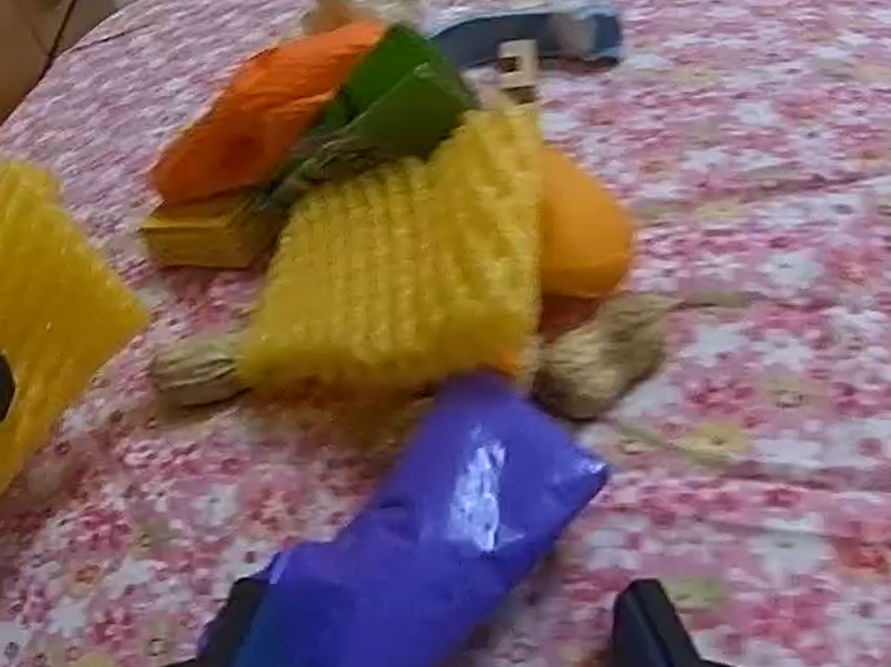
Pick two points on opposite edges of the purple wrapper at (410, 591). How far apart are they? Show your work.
Real span ≈ 2.7 cm
Edge pixels: (345, 527), (462, 642)
Span in the image = sqrt((462 - 345)^2 + (642 - 527)^2) = 164 px
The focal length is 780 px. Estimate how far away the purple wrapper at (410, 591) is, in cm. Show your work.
Distance = focal length * real span / span in the image = 780 * 2.7 / 164 = 12.8 cm
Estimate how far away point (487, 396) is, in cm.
13.6
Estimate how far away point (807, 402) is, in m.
0.142
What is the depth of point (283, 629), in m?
0.114
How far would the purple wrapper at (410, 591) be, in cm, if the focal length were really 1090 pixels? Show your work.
Distance = focal length * real span / span in the image = 1090 * 2.7 / 164 = 17.9 cm
